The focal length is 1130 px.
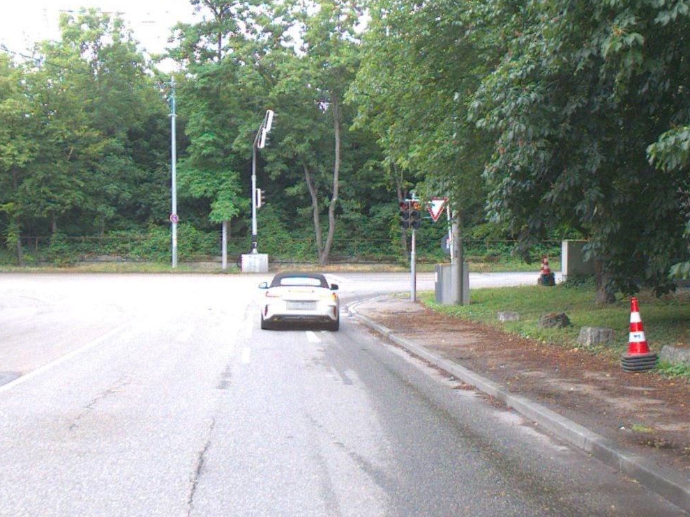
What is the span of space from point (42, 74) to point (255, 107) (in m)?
13.0

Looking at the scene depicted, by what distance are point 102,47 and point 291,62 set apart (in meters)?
12.1

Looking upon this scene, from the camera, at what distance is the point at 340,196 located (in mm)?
62792

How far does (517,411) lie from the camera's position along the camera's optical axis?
12.2m

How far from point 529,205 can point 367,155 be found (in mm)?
44456

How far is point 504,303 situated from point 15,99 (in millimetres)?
34487

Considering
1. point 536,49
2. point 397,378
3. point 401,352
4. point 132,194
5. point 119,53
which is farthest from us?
point 132,194

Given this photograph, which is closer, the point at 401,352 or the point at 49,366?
the point at 49,366

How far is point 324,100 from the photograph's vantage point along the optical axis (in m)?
70.3

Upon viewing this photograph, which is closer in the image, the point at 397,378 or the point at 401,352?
the point at 397,378

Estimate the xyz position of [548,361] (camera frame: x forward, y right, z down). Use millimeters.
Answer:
(16612, 2982, 1449)

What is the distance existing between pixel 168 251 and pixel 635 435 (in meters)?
54.0

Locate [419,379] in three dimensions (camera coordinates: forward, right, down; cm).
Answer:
(1573, 105, 161)

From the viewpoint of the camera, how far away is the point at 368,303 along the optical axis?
37601 mm

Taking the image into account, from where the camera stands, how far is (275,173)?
61530 millimetres

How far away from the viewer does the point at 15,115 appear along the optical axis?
56.3m

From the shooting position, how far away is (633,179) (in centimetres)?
1770

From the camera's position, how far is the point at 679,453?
28.9ft

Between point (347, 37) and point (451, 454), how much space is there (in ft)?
171

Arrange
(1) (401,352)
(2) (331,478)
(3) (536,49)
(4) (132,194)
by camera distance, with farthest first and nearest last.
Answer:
(4) (132,194) > (1) (401,352) > (3) (536,49) > (2) (331,478)

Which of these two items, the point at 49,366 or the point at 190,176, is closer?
the point at 49,366

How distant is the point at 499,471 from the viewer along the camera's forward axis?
874cm

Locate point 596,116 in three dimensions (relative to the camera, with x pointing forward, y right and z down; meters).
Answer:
(17.69, 3.94, -2.12)
